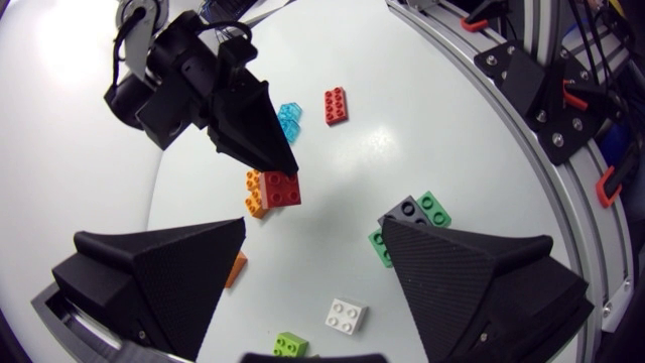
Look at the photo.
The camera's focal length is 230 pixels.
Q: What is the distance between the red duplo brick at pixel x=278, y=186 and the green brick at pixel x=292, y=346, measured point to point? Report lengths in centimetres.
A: 18.1 cm
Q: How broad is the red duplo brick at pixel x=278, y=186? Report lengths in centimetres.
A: 3.3 cm
